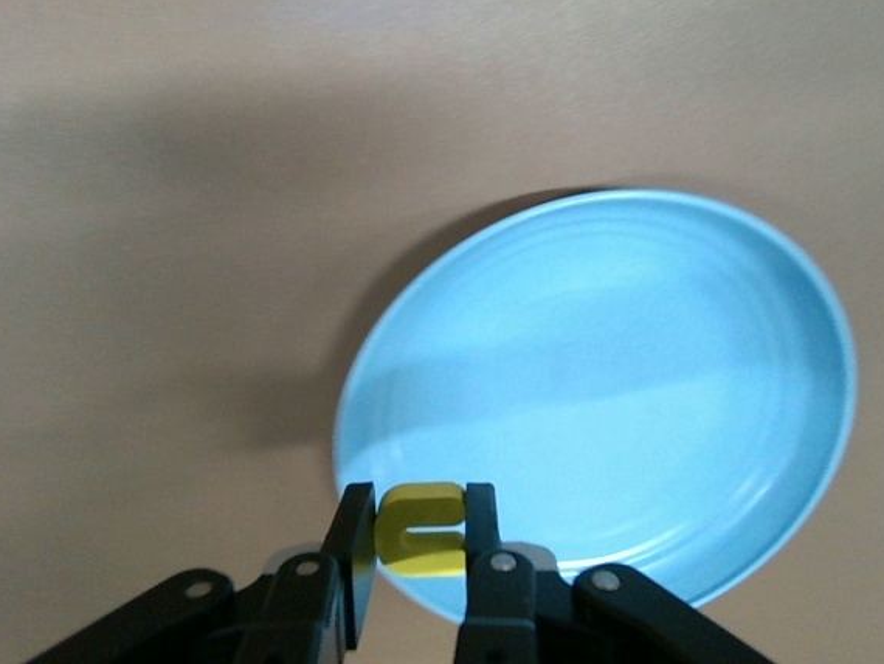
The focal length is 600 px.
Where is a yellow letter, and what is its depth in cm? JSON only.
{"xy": [419, 518], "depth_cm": 14.2}
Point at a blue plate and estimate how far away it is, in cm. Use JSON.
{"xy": [628, 385], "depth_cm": 23.9}
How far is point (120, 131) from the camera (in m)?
0.19
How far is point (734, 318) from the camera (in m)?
0.23
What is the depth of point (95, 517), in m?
0.24
